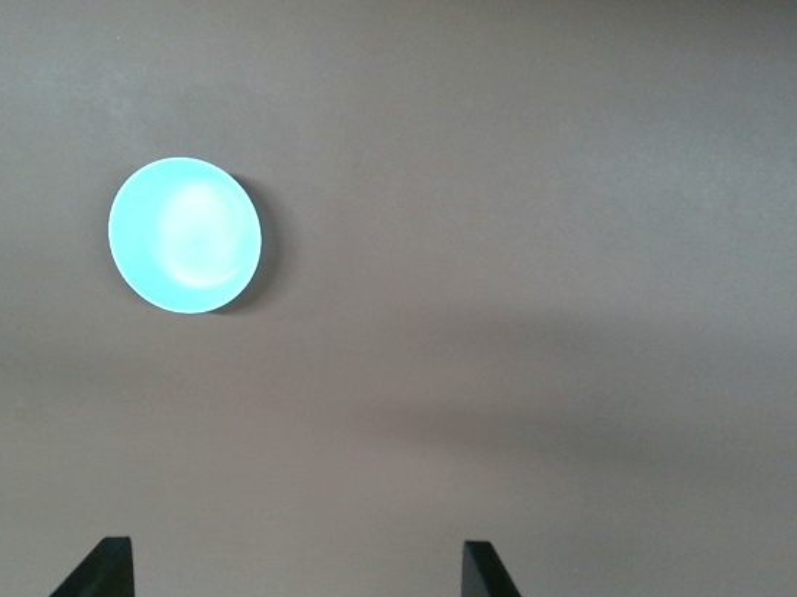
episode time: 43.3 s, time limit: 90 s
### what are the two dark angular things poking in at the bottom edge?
they're the tips of the gripper's fingers.

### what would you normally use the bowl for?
holding food

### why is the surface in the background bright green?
it isn't green, the surface is a plain grayish brown.

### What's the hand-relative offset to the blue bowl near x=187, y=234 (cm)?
left 11.5 centimeters, up 11.9 centimeters, forward 32.3 centimeters

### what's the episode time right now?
43.3 s

